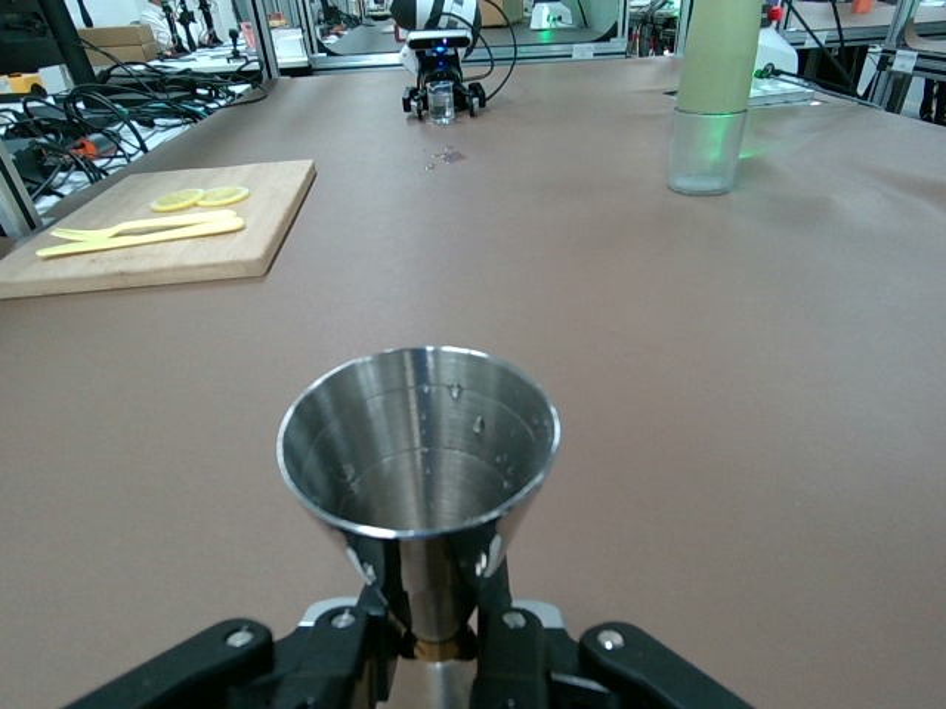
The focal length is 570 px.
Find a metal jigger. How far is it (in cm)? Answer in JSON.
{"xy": [419, 451], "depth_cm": 13.0}
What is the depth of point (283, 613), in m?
0.225
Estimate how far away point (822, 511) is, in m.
0.255
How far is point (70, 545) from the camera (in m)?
0.258
